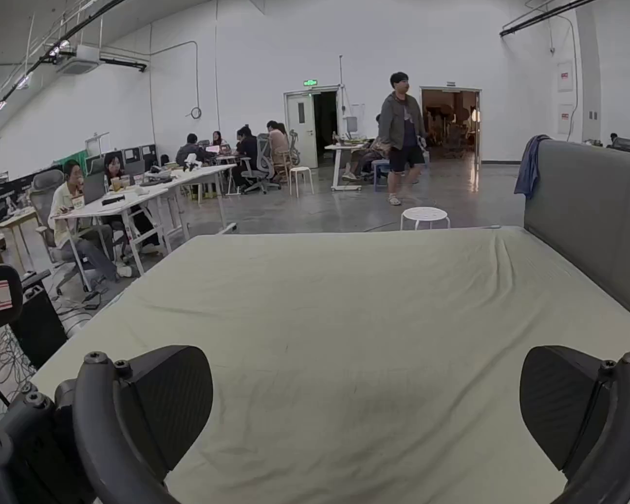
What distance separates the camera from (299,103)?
6.524 metres

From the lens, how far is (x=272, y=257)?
132.5 cm

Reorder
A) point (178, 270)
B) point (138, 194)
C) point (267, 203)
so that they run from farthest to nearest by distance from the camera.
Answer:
point (267, 203)
point (138, 194)
point (178, 270)

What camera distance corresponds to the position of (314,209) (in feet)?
12.438

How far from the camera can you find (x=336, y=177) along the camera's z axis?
4.549 meters

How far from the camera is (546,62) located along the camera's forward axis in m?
4.460

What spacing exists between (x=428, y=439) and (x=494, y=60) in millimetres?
8202

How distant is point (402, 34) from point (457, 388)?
7.549 m

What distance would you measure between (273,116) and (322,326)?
7.055 metres

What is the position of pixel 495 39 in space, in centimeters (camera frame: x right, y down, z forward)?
(455.0, -551.4, 462.0)

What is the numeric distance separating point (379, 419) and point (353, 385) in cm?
11.5

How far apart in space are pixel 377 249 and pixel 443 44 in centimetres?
699.8

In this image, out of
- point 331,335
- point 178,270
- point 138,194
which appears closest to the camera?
point 331,335

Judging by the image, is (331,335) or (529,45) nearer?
(331,335)

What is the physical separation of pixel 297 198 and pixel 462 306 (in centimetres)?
387.7

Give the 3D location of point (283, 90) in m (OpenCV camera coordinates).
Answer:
(-0.958, -4.108, 6.359)

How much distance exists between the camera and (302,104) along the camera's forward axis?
21.398 ft

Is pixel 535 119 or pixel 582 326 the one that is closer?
pixel 582 326

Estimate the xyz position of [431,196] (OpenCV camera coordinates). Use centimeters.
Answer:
(180.7, -85.5, 397.0)

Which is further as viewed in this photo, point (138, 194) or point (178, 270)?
point (138, 194)

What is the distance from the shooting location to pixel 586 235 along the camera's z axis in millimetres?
722

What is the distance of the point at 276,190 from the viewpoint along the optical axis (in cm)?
521.0

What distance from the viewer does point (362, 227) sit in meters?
3.016
